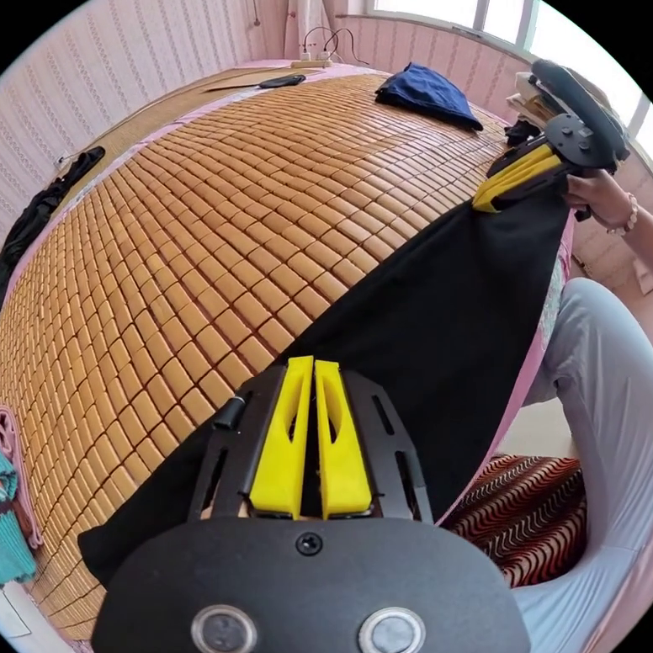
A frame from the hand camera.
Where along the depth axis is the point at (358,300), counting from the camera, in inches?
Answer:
approx. 8.8 in
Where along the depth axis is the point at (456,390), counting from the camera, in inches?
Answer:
approx. 7.4 in
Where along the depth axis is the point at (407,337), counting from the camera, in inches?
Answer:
approx. 8.2 in
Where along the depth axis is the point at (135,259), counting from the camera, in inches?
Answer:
approx. 11.4 in
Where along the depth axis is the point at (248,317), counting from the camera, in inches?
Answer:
approx. 9.6 in
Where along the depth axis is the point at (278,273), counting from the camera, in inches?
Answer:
approx. 10.5 in
